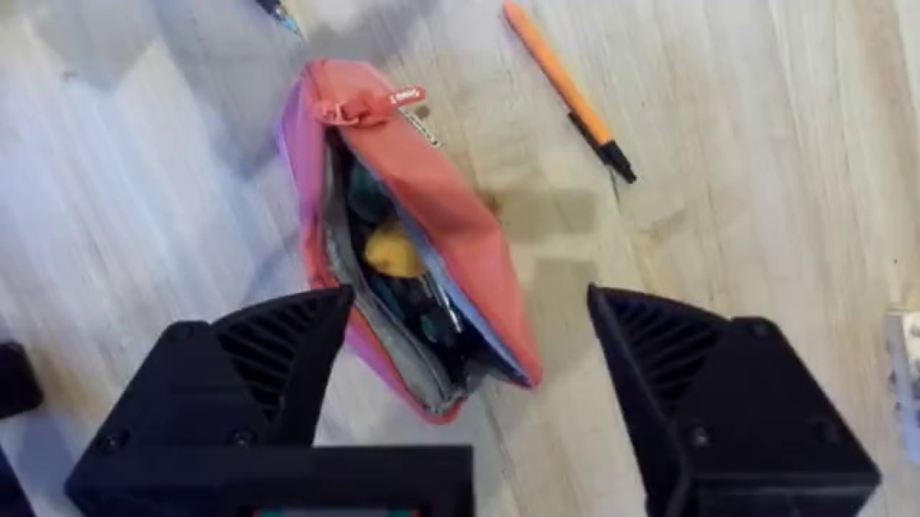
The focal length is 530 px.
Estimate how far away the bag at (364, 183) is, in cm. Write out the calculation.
True size: about 21.0 cm
Endpoints: (302, 72), (477, 384)
Apparent size = sqrt((477 - 302)^2 + (384 - 72)^2) = 358 px
Distance from the camera = focal length * true size / apparent size = 530 * 21.0 / 358 = 31.1 cm
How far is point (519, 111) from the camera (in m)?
0.35
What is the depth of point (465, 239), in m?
0.30
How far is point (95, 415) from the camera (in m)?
0.35
